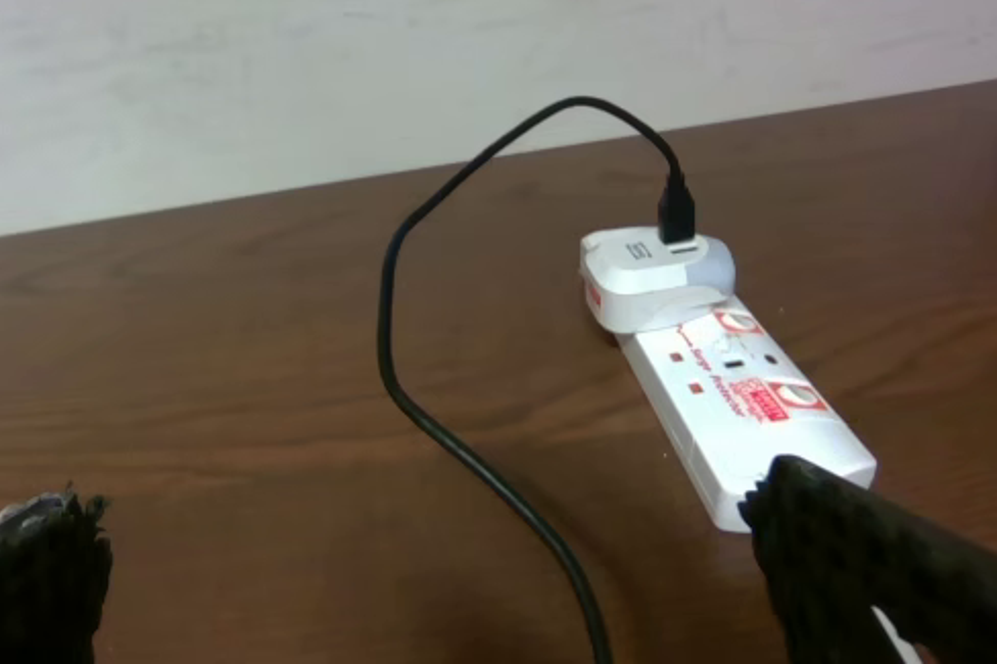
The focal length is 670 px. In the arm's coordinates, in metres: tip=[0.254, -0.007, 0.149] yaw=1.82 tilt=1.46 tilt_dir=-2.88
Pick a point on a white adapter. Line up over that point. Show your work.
White adapter: pixel (650, 270)
Spot straight below the gripper: below the image
Error right in the image ≈ 0.108 m
Error up in the image ≈ 0.216 m
Image right, in the arm's axes = (cos(yaw), sin(yaw)) = (cos(1.82), sin(1.82)) = (-0.247, 0.969)
Image up, in the arm's axes = (-sin(yaw), cos(yaw)) = (-0.969, -0.247)
Move = error right × image right + error up × image up = 0.108 × (-0.247, 0.969) + 0.216 × (-0.969, -0.247) = (-0.236, 0.051) m
Target = tip + move = (0.254, -0.007) + (-0.236, 0.051) = (0.018, 0.044) m
Length of the move = √((-0.236)² + 0.051²) = 0.241 m
Lined up to begin with (within 0.02 m)? 0.241 ≥ 0.02, so no
